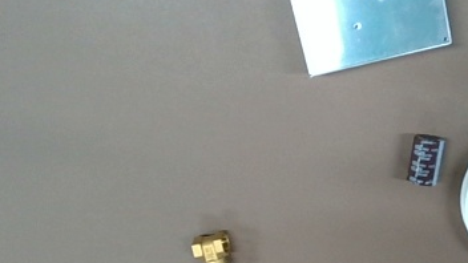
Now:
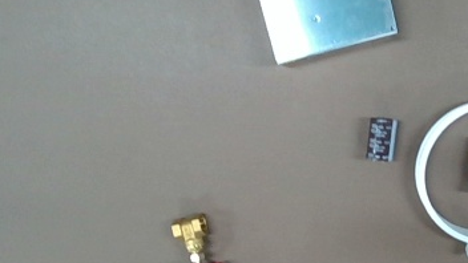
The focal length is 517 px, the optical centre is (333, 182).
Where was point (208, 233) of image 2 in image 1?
[230, 251]
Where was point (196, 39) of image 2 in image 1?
[217, 41]
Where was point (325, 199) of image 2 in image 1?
[358, 221]
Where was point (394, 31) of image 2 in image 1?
[447, 42]
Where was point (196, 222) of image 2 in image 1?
[217, 243]
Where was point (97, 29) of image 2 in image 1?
[106, 28]
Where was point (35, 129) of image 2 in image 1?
[42, 136]
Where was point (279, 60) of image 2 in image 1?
[312, 72]
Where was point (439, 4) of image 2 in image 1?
out of view
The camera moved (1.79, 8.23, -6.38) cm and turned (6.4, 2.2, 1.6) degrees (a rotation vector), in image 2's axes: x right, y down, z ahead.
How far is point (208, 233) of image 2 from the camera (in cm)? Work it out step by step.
Match in image 1: (230, 251)
Lens distortion: small
With the camera's turn undone = (230, 251) rotated by (-6.4, -2.2, -1.6) degrees = (210, 315)
Shift in y = 315 - 233 = 82 px
Pixels from centre = 315 - 182 = 133 px
Depth = (focal length × move down - pixels from centre × move ahead) / shift = (517 × 8.23 - 133 × (-6.38)) / 82 = (4254.91 - (-848.54)) / 82 = 5103.45 / 82 = 62.2 cm
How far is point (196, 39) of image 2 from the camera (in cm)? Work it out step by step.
Match in image 1: (217, 41)
Lens distortion: small
With the camera's turn undone = (217, 41) rotated by (-6.4, -2.2, -1.6) degrees = (196, 104)
Shift in y = 104 - 39 = 65 px
Pixels from centre = 104 - 182 = -78 px
Depth = (focal length × move down - pixels from centre × move ahead) / shift = (517 × 8.23 - (-78) × (-6.38)) / 65 = (4254.91 - 497.64) / 65 = 3757.27 / 65 = 57.8 cm
